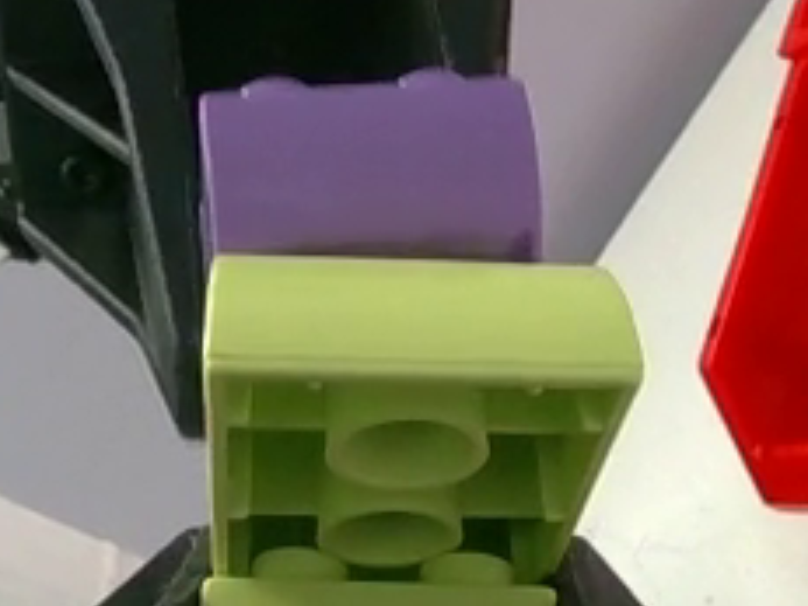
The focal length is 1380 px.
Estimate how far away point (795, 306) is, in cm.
53.8
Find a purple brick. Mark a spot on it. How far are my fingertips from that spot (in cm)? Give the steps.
Where the fingertips would meet: at (387, 559), depth ≈ 14.9 cm
Purple brick: at (421, 166), depth ≈ 12.6 cm
Forward = object depth - fingertip depth = 12.6 - 14.9 = -2.3 cm
Right of the fingertips ≈ 0.4 cm
Down from the fingertips ≈ -3.9 cm
Straight-line distance = √(forward² + right² + down²) = √((-2.3)² + 0.4² + (-3.9)²) = 4.5 cm
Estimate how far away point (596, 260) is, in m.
0.862
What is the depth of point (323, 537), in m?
0.121
